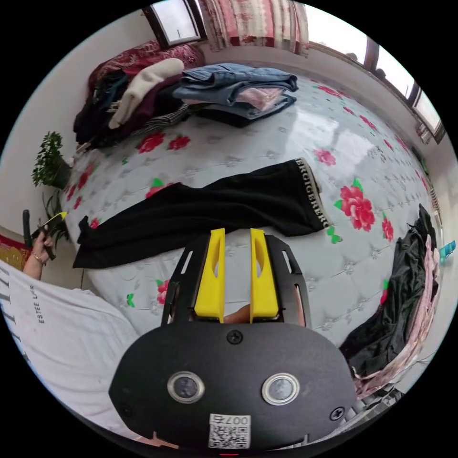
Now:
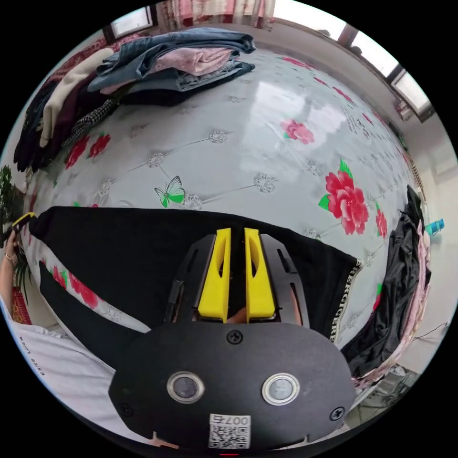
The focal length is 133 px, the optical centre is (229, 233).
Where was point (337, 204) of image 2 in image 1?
[347, 207]
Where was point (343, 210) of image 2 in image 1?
[352, 211]
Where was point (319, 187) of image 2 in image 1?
[335, 194]
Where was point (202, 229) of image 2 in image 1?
[261, 207]
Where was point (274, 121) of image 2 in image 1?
[308, 148]
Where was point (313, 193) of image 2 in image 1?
[331, 197]
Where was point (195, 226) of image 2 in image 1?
[257, 204]
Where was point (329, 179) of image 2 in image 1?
[343, 190]
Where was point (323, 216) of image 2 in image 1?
[336, 213]
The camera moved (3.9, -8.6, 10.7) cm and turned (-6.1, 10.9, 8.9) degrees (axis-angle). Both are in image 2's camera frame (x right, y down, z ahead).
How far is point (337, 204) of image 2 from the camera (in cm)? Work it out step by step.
In image 1: (347, 207)
Lens distortion: too large to triangulate
Estimated depth ≈ 19.3 cm
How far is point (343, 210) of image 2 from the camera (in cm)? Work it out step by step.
In image 1: (352, 211)
Lens distortion: too large to triangulate
Estimated depth ≈ 19.3 cm
